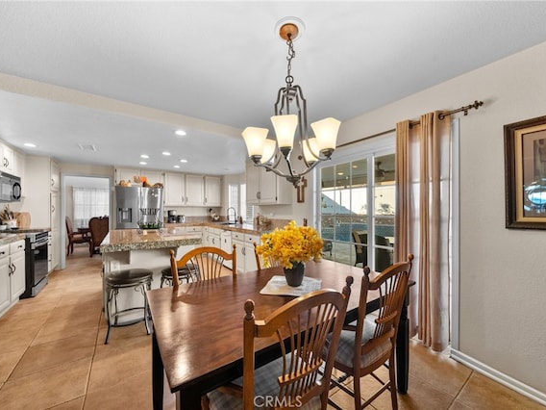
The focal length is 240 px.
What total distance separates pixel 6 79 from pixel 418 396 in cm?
397

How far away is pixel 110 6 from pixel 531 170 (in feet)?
9.15

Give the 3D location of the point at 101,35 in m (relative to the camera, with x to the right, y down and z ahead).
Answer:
(-1.07, -1.06, 1.53)

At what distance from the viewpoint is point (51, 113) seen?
2.57 meters

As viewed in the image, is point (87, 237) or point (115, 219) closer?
point (115, 219)

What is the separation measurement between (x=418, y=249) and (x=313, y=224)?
1473 mm

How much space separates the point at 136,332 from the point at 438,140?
3.39 m

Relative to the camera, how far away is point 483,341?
1.85m

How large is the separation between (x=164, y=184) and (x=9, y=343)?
14.3ft

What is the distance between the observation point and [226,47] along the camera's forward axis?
5.38 feet

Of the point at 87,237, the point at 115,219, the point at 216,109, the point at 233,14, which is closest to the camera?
the point at 233,14

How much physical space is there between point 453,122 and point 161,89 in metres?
2.61

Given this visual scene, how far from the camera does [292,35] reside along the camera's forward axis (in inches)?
58.3

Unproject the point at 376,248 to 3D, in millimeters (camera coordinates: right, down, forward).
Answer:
(1180, 497, 2719)

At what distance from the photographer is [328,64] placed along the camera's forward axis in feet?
5.96

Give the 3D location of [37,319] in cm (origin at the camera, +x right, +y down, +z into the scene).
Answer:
(-265, 129, 279)

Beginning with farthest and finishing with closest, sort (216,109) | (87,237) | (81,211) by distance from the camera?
(81,211) > (87,237) > (216,109)

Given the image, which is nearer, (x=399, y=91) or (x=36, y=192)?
(x=399, y=91)

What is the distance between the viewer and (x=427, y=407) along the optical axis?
1.54m

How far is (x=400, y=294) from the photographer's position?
4.44ft

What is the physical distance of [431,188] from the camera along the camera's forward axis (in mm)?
2083

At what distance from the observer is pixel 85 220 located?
28.4 feet
